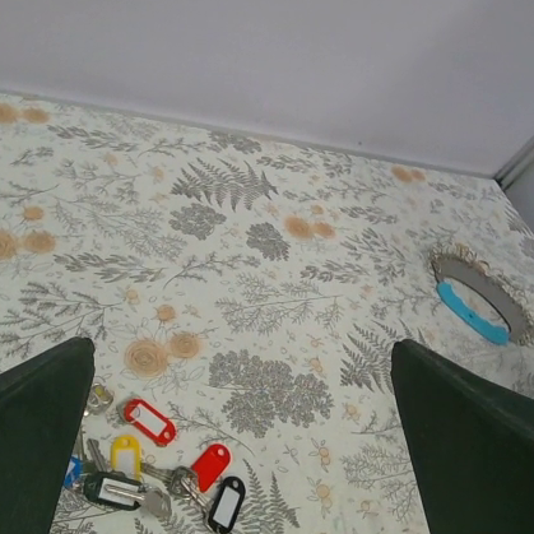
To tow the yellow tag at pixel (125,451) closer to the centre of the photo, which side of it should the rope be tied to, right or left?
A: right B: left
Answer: A
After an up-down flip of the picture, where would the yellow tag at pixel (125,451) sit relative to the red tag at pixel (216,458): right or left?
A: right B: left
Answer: B
